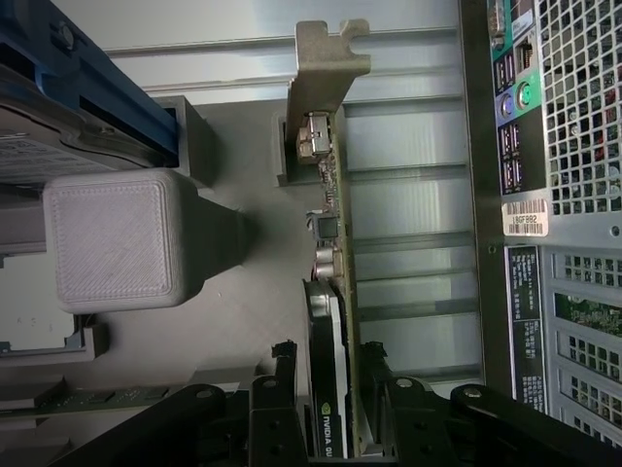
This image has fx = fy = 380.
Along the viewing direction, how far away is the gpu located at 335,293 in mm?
The depth is 146 millimeters.
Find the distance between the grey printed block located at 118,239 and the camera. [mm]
It's roughly 75 millimeters from the lens.
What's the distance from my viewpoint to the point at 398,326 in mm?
225 millimeters, roughly.
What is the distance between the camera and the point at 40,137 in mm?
Around 114 millimeters.
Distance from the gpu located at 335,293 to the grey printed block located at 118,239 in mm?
I'd say 88 millimeters.
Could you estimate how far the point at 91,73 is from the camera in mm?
Close to 102 millimeters.
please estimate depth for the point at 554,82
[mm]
Maybe 158 millimeters.
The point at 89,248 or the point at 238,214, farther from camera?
I'd go with the point at 238,214.
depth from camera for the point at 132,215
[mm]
About 75 millimeters from the camera.
